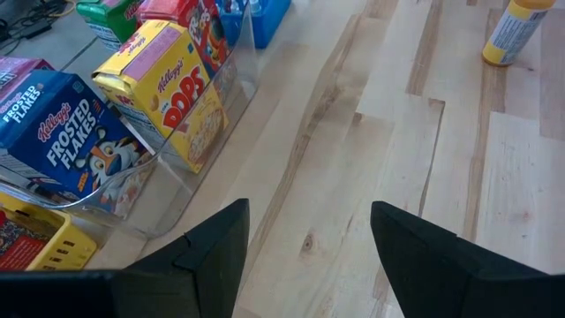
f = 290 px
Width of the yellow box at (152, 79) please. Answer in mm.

About 77 mm across.

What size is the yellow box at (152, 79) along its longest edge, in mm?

Estimated 122 mm.

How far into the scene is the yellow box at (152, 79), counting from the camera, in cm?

Its depth is about 20.7 cm.

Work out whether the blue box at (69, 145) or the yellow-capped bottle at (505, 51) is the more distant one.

It's the yellow-capped bottle.

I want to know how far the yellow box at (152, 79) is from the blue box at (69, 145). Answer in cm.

Just about 8.2 cm.

